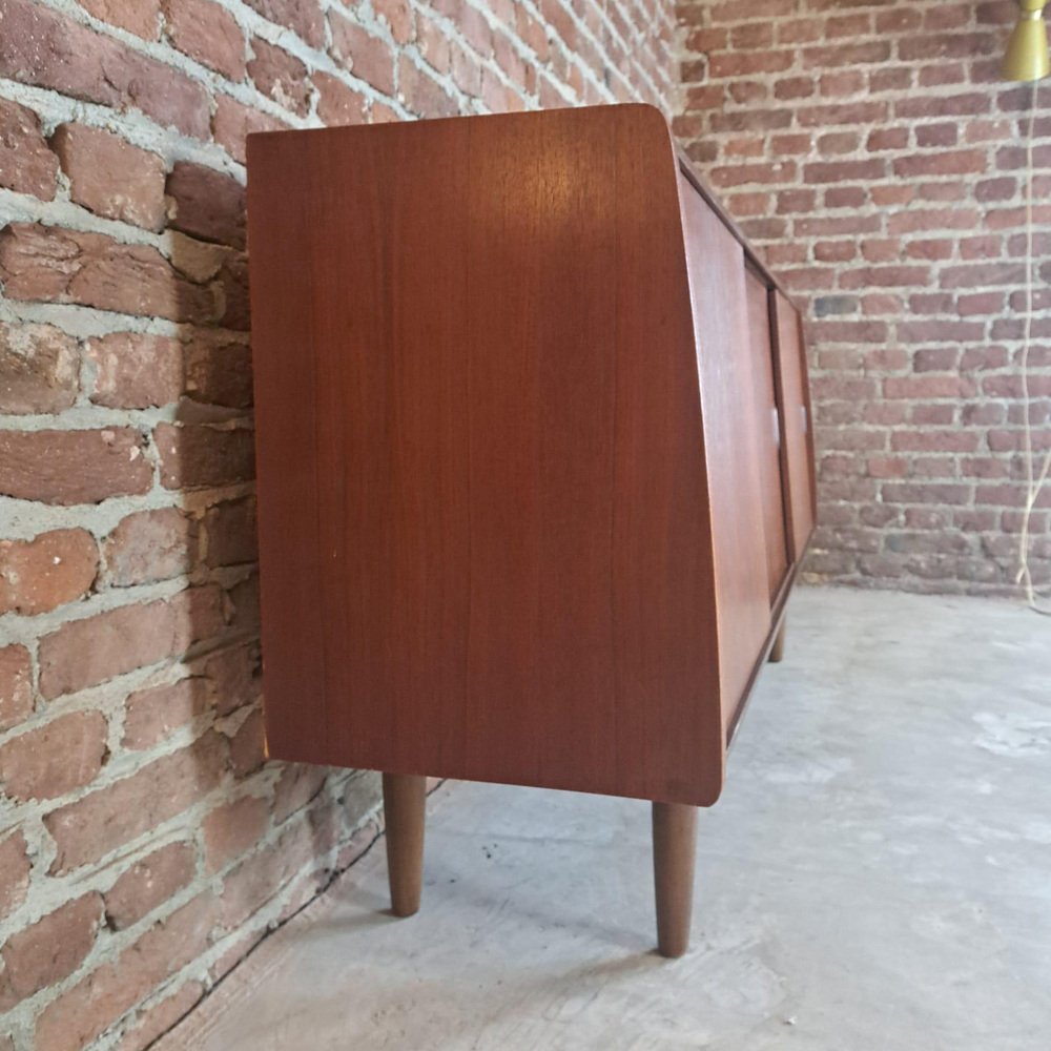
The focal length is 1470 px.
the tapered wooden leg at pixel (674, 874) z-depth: 1.5 metres
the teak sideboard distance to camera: 1.4 metres
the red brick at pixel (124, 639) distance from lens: 1.3 metres
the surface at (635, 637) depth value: 1.4 metres
